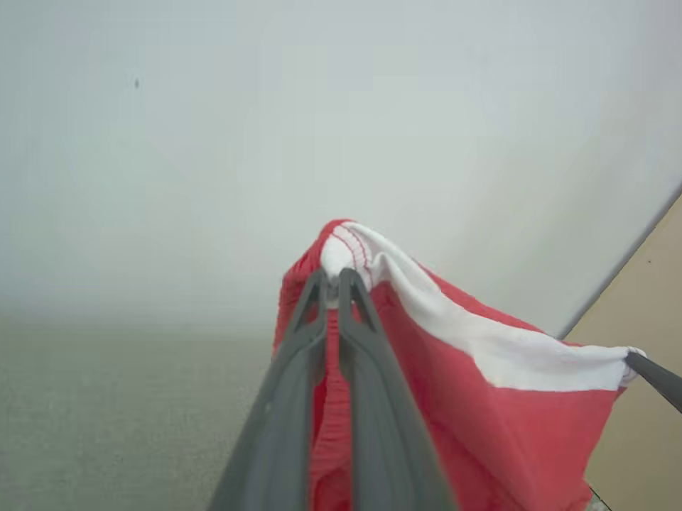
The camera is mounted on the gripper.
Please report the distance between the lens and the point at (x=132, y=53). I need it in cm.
38.3 cm
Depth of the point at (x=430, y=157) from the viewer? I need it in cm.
61.9 cm
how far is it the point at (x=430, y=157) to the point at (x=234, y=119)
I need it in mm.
340 mm
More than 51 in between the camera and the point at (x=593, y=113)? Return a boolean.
false
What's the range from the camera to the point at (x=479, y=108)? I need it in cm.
60.6 cm
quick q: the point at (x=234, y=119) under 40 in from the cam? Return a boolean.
true
